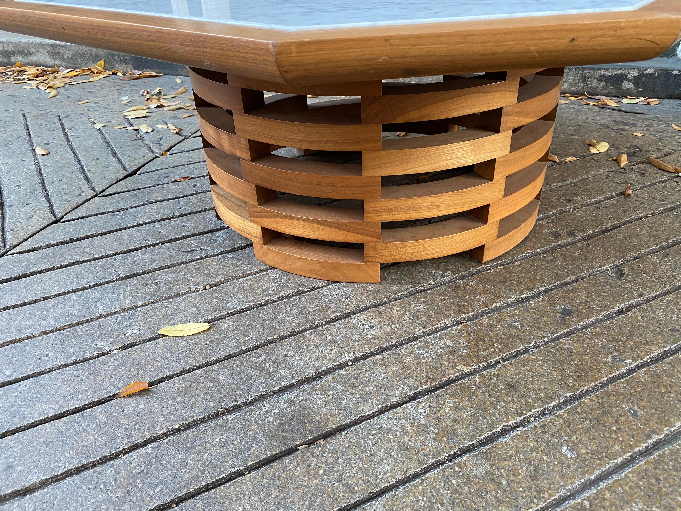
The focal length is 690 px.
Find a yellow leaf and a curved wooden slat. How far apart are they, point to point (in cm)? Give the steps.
Yellow leaf: at (184, 329), depth ≈ 99.4 cm
Curved wooden slat: at (438, 100), depth ≈ 93.3 cm
Gap across the image ≈ 48.0 cm
Depth gap = 99.4 - 93.3 = 6.1 cm
Total distance = sqrt(gap across the image^2 + depth gap^2) = sqrt(48.0^2 + 6.1^2) = 48.4 cm
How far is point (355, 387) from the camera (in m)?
0.894
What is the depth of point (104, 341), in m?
0.982
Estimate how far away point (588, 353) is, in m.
0.924
